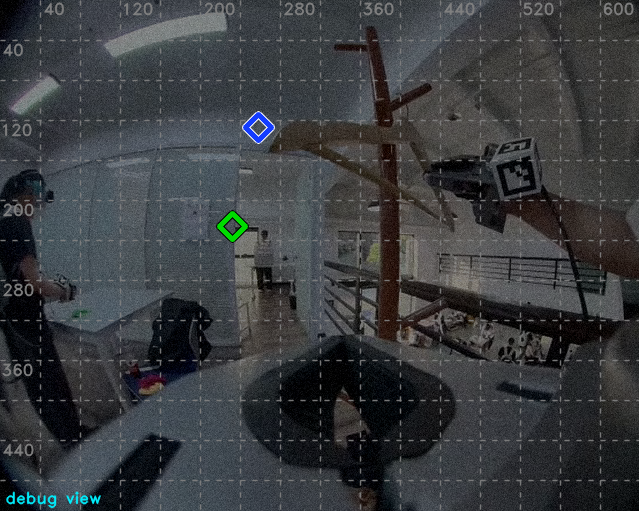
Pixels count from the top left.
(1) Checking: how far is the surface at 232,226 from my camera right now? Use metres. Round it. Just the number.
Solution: 1.9
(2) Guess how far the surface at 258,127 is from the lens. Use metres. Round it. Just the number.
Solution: 1.9
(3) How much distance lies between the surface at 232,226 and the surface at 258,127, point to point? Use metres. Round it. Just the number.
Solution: 1.3
